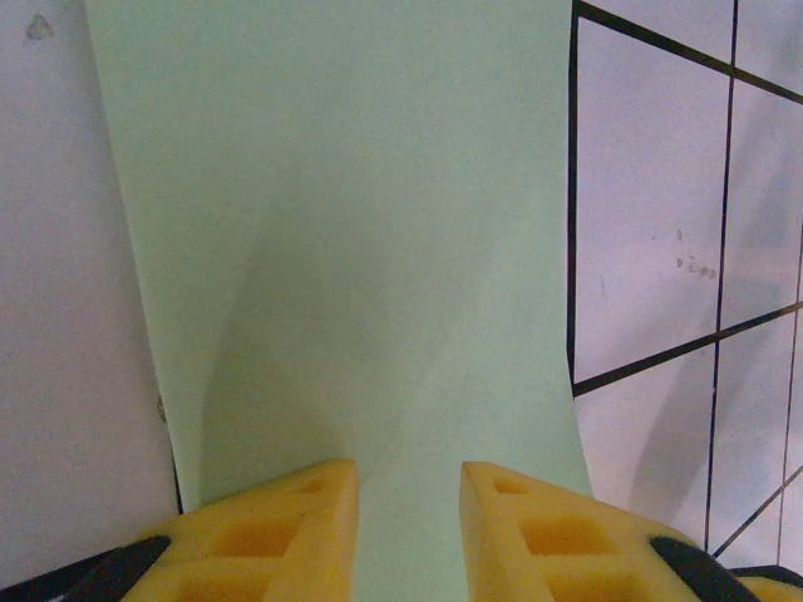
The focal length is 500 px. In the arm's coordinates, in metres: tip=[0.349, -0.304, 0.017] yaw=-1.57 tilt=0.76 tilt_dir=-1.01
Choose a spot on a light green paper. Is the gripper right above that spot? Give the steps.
Light green paper: pixel (341, 168)
Going straight down, the gripper lands at: (382, 471)
Offset right in the picture ≈ -0.010 m
Offset up in the picture ≈ 0.058 m
Picture right, in the arm's axes = (cos(yaw), sin(yaw)) = (cos(-1.57), sin(-1.57)) = (0.001, -1.000)
Picture up, in the arm's axes = (-sin(yaw), cos(yaw)) = (1.000, 0.001)
Move = offset right * picture right + offset up * picture up = -0.010 * (0.001, -1.000) + 0.058 * (1.000, 0.001) = (0.058, 0.010) m
Target = tip + move = (0.349, -0.304) + (0.058, 0.010) = (0.407, -0.294) m
Length of the move = sqrt(0.058^2 + 0.010^2) = 0.059 m
Lined up (within 0.02 m)? 0.059 >= 0.02, so no
